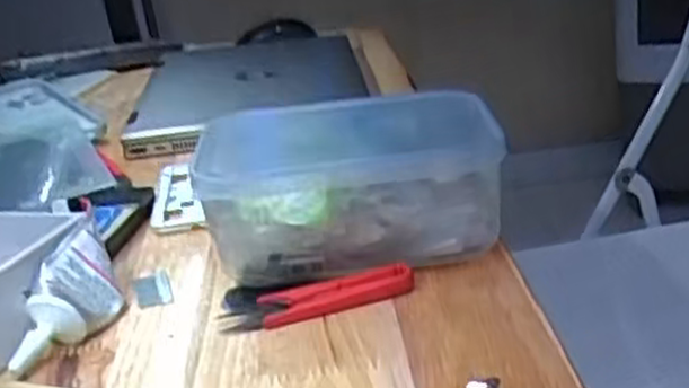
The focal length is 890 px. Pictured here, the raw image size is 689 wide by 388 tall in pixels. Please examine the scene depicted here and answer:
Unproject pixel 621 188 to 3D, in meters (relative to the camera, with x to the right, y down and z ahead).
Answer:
(0.355, -0.007, 1.105)

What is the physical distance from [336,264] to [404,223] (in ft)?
0.14

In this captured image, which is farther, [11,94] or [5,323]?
[11,94]

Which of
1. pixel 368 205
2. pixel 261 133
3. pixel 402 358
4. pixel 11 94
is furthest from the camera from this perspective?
pixel 11 94

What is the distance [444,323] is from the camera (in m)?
0.44

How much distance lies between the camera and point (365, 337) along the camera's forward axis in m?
0.44

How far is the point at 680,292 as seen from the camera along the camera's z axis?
3.021 feet

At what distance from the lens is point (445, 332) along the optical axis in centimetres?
43.1

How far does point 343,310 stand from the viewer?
18.27 inches

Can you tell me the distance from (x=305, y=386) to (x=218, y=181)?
0.397ft

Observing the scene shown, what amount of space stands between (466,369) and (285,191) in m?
0.13

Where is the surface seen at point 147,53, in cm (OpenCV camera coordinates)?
(-18.4, -13.1, 88.7)

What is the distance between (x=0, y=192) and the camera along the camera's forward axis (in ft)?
2.00

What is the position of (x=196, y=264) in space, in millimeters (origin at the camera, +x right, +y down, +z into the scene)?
(-85, 42, 533)

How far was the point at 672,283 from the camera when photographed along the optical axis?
93.7 cm

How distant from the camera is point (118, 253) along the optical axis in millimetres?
549

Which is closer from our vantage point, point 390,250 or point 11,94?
point 390,250

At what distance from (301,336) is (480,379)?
9.9 cm

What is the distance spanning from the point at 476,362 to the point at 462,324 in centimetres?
3.7

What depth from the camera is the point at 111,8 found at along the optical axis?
1.03m

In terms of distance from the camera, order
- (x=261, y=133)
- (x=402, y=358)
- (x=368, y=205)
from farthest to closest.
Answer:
(x=261, y=133) > (x=368, y=205) > (x=402, y=358)

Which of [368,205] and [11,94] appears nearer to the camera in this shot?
[368,205]

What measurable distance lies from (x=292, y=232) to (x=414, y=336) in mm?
88
